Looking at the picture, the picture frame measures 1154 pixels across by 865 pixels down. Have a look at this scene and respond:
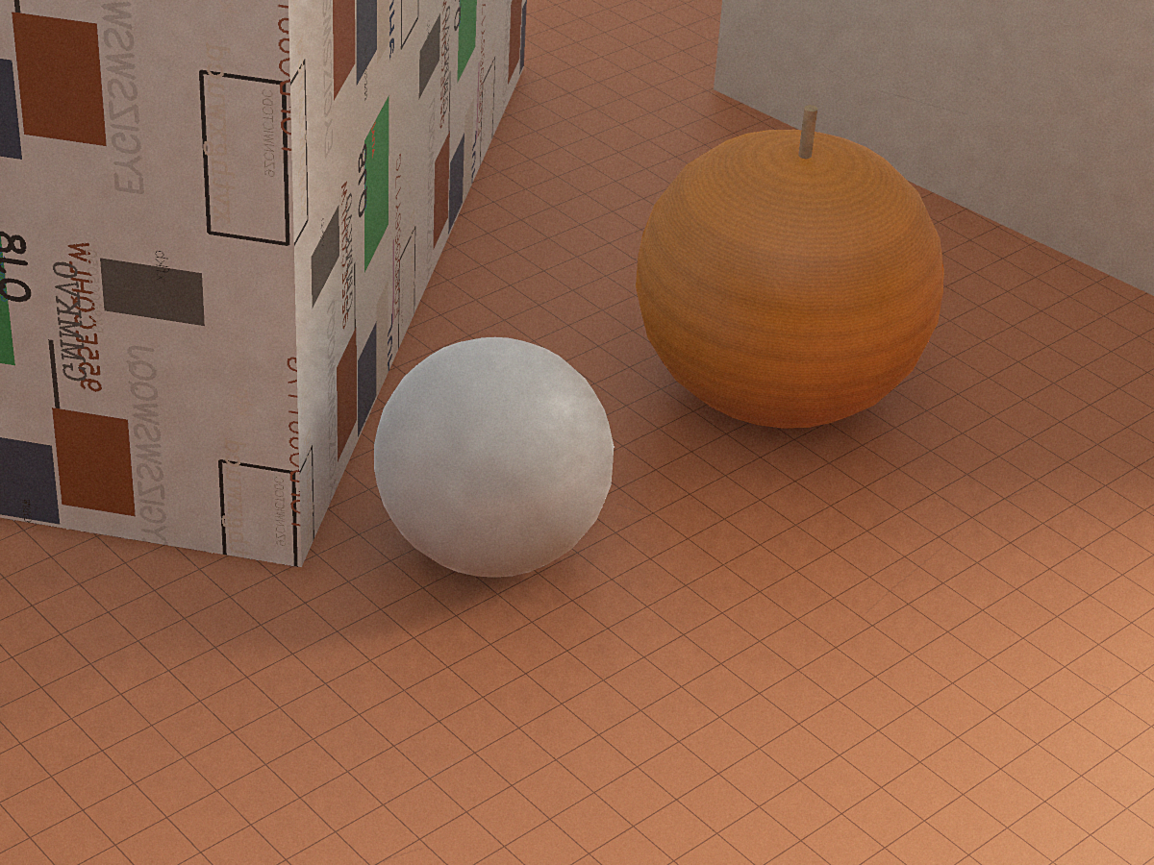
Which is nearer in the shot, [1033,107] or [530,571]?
[530,571]

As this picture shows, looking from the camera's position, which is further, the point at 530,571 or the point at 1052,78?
the point at 1052,78

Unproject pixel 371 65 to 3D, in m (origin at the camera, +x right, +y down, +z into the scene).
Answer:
(-0.037, -0.065, 0.413)

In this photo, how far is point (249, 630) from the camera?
406mm

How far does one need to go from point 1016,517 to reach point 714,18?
8.26 inches

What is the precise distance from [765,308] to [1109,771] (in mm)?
104

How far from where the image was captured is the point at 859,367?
1.426 ft

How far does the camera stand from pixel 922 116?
532 millimetres

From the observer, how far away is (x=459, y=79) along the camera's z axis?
49.5 cm

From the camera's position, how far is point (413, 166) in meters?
0.463

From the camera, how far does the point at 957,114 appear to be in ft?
1.722

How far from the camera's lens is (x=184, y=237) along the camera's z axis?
381mm

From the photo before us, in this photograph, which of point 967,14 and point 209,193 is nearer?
point 209,193

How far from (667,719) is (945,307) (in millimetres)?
146

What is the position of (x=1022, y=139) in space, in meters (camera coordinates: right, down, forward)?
(0.099, -0.065, 0.515)

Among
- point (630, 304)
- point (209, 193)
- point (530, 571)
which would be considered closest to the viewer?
point (209, 193)

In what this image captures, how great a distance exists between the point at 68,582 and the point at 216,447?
1.47 inches

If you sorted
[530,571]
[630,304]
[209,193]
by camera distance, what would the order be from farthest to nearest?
[630,304] → [530,571] → [209,193]

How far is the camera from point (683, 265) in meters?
0.435

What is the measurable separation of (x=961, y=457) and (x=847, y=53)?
0.125 meters

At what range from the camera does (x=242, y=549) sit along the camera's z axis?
41.9cm

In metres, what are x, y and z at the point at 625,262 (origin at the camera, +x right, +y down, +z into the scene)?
(0.011, -0.037, 0.508)

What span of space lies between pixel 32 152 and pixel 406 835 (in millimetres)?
126
